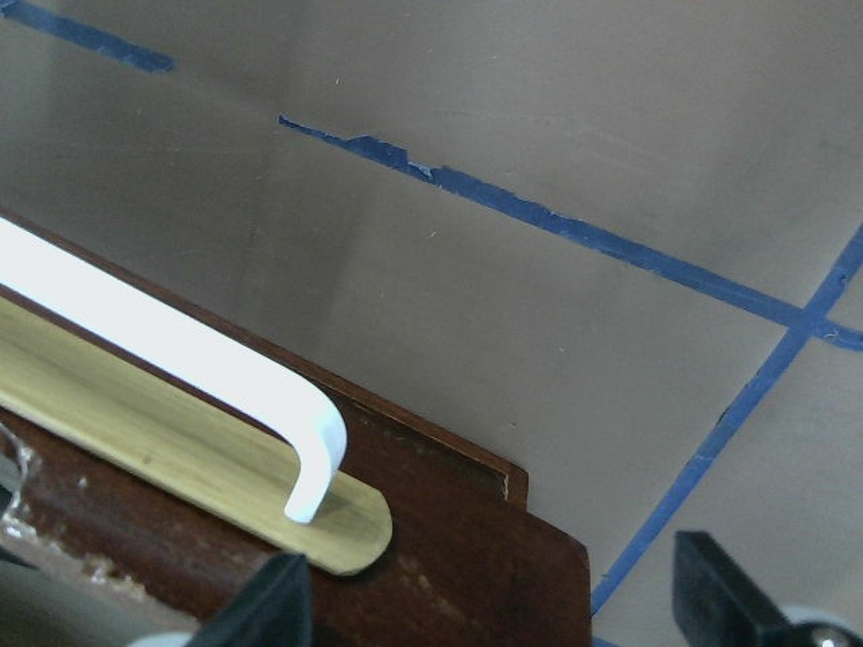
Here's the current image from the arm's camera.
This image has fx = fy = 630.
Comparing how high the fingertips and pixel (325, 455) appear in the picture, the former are lower.
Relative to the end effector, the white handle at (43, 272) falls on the left.
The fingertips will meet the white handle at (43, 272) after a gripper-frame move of 11.1 cm to the left, 7.0 cm up and 0.5 cm forward.
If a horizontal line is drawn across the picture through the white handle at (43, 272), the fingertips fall below it.
